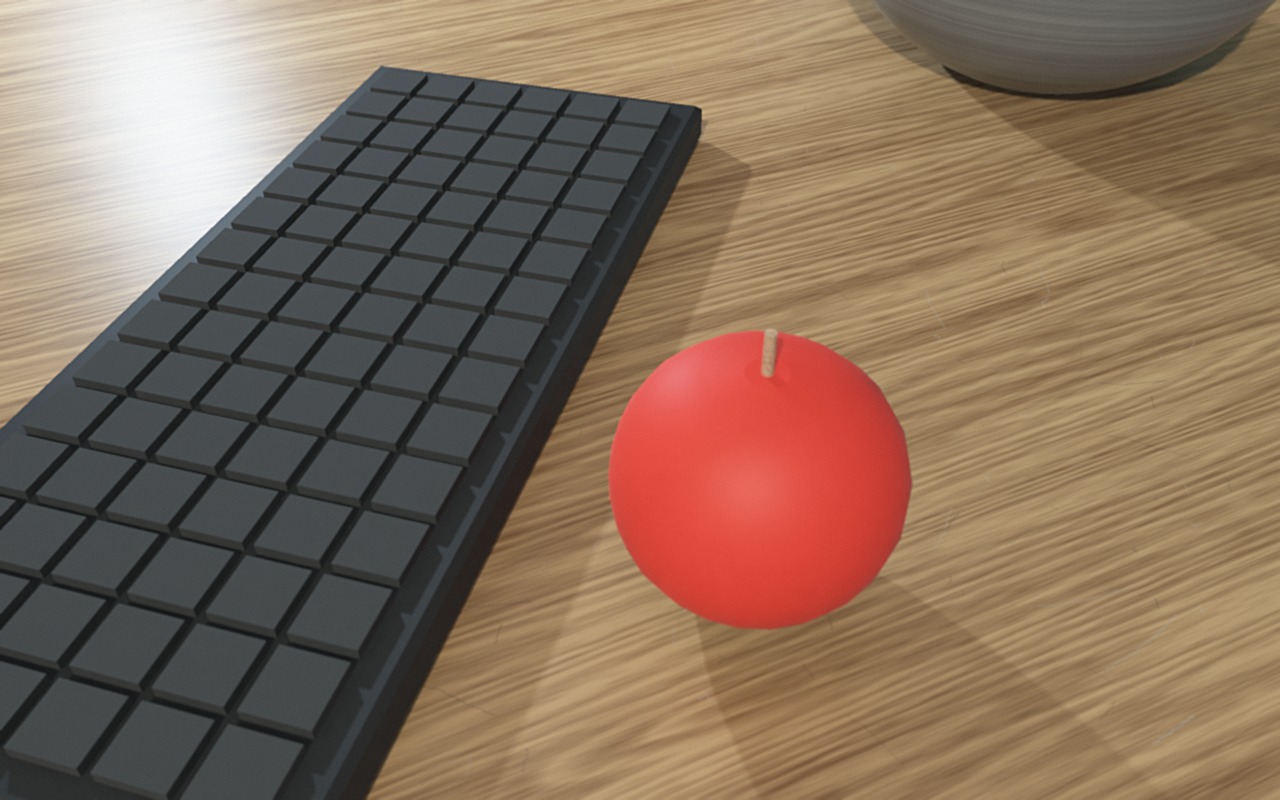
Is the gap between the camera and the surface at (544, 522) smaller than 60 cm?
yep

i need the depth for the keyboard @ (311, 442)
27 cm

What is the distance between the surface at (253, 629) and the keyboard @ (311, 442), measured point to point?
5 cm

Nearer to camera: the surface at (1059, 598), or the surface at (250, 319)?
the surface at (1059, 598)

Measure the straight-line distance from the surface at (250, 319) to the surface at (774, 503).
17 cm

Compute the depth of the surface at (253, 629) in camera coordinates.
23 cm

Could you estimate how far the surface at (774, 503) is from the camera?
21 cm

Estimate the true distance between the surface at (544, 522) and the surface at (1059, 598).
12 cm

